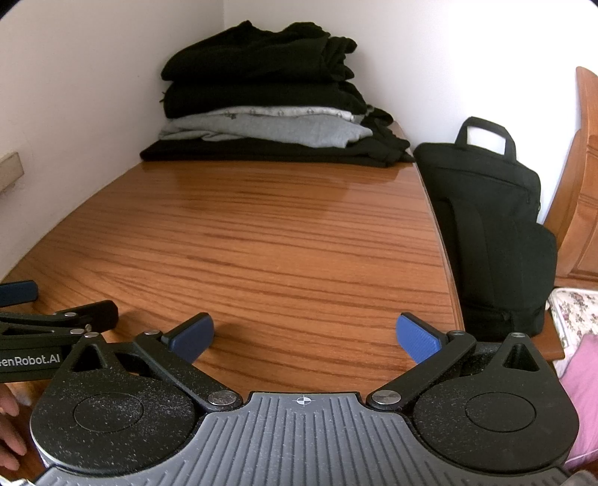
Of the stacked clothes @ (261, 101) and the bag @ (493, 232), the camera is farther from the bag.
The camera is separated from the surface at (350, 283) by 7.7 inches.
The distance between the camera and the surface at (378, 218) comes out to 10.2 inches.
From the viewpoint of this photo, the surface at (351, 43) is 18.6 inches away.
